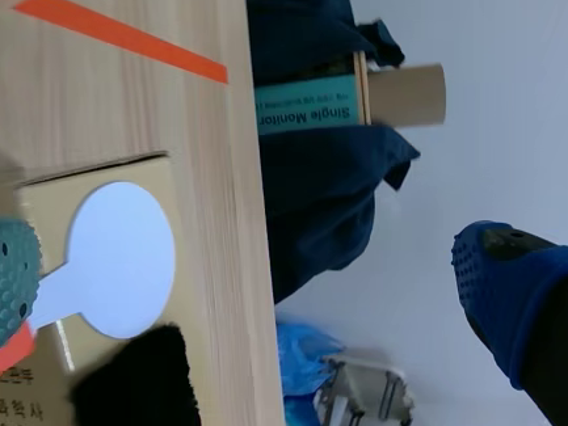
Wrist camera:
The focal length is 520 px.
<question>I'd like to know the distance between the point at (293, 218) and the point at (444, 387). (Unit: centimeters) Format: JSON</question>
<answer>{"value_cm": 184.4}</answer>
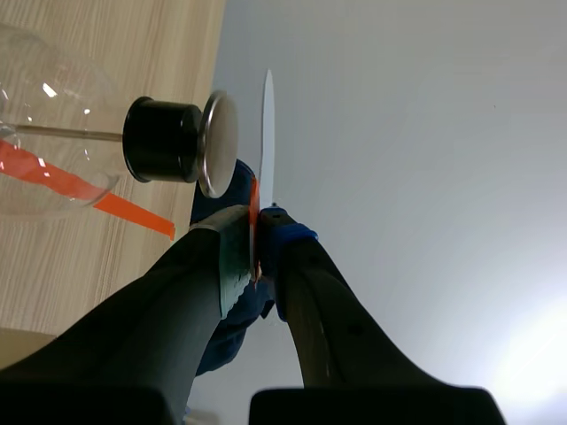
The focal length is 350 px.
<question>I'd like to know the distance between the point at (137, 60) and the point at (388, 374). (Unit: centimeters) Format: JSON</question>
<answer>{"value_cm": 39.9}</answer>
